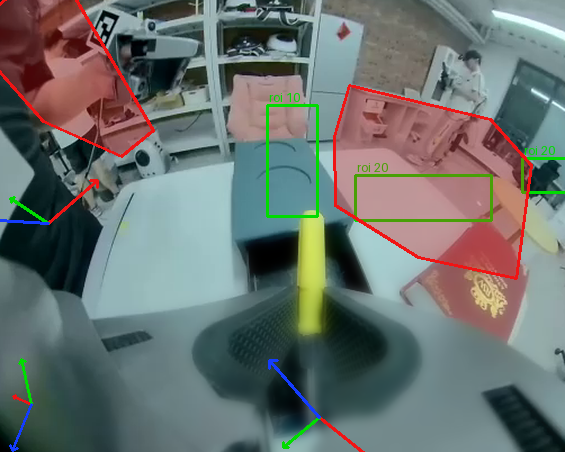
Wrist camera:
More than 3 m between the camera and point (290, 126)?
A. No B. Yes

A.

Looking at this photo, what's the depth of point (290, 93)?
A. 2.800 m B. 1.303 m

B.

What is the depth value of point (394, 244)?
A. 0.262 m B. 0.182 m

A.

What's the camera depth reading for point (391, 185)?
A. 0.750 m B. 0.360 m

B.

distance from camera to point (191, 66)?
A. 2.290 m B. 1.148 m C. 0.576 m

B.

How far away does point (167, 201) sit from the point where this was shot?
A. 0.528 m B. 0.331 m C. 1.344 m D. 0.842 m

B.

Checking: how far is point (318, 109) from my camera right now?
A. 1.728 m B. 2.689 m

A.

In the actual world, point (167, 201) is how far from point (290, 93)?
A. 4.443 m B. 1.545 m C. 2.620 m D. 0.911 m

B.

